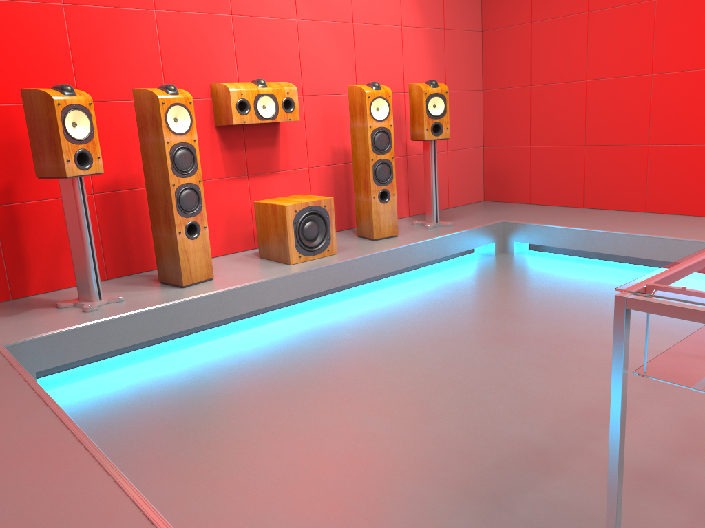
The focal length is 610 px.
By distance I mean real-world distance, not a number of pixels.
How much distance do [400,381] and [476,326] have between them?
752 mm

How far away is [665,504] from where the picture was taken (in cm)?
166

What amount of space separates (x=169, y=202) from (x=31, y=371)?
1044 millimetres

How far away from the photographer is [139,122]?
317 cm

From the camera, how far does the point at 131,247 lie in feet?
11.8

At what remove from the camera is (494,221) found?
4649 millimetres

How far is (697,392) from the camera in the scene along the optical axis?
227 cm

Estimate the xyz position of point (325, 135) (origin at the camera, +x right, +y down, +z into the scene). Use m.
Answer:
(-0.19, -0.93, 4.42)

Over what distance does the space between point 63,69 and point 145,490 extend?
7.80ft

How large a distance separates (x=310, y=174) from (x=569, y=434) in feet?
9.27

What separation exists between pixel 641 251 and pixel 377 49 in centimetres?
238

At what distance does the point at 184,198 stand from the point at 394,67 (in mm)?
2311

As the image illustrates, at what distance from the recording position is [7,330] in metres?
2.72

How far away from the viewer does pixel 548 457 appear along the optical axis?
6.27ft

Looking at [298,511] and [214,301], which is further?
[214,301]

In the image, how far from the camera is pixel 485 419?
218cm

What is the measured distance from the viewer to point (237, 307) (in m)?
3.22

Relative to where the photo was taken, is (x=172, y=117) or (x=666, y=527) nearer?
(x=666, y=527)

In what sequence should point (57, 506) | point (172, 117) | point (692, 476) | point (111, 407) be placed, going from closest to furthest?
point (57, 506) < point (692, 476) < point (111, 407) < point (172, 117)

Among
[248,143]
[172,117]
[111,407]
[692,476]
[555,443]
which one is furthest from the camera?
[248,143]

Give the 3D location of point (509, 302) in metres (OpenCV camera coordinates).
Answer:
(0.89, 0.22, 3.47)

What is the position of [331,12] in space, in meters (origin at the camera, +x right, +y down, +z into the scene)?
(-0.15, -1.78, 4.30)

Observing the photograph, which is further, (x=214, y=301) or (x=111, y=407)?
(x=214, y=301)
